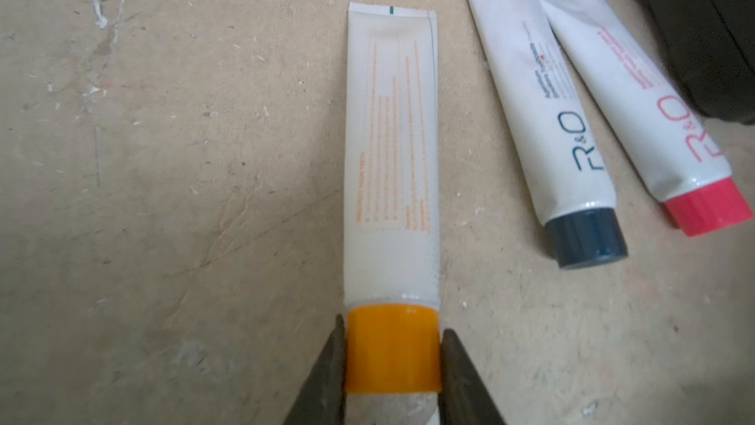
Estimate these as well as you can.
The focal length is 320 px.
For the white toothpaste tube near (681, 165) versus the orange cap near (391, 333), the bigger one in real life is the white toothpaste tube.
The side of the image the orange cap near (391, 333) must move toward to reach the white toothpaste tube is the right.
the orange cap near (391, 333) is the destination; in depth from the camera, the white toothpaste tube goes closer
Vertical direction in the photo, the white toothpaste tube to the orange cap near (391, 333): down.
